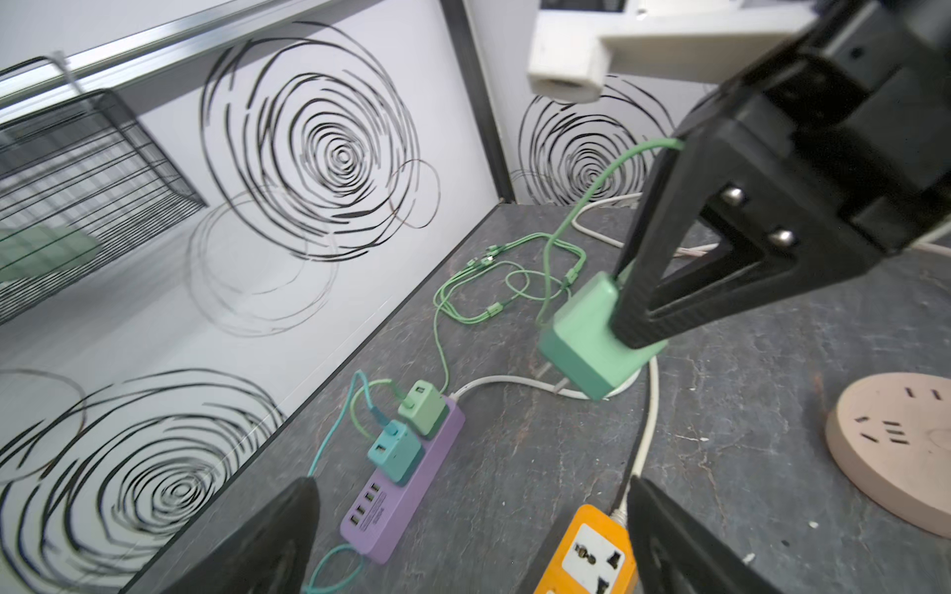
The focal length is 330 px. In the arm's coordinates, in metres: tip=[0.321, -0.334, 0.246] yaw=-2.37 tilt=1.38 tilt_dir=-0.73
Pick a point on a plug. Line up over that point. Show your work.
Plug: at (583, 342)
Where the gripper would land: below the image
Error right in the image ≈ 0.047 m
Error up in the image ≈ 0.069 m
Image right, in the arm's axes = (cos(yaw), sin(yaw)) = (cos(-2.37), sin(-2.37)) = (-0.717, -0.697)
Image up, in the arm's axes = (-sin(yaw), cos(yaw)) = (0.697, -0.717)
Move = error right × image right + error up × image up = 0.047 × (-0.717, -0.697) + 0.069 × (0.697, -0.717) = (0.014, -0.082) m
Goal = tip + move = (0.321, -0.334) + (0.014, -0.082) = (0.335, -0.416) m
Distance to move = √(0.014² + (-0.082)²) = 0.083 m
Already lined up (within 0.02 m)? 0.083 ≥ 0.02, so no
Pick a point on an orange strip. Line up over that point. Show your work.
Orange strip: at (593, 555)
Where the gripper would land: below the image
Error right in the image ≈ 0.025 m
Error up in the image ≈ 0.040 m
Image right, in the arm's axes = (cos(yaw), sin(yaw)) = (cos(-2.37), sin(-2.37)) = (-0.717, -0.697)
Image up, in the arm's axes = (-sin(yaw), cos(yaw)) = (0.697, -0.717)
Move = error right × image right + error up × image up = 0.025 × (-0.717, -0.697) + 0.040 × (0.697, -0.717) = (0.010, -0.046) m
Goal = tip + move = (0.321, -0.334) + (0.010, -0.046) = (0.331, -0.380) m
Distance to move = √(0.010² + (-0.046)²) = 0.047 m
Already lined up (within 0.02 m)? 0.047 ≥ 0.02, so no
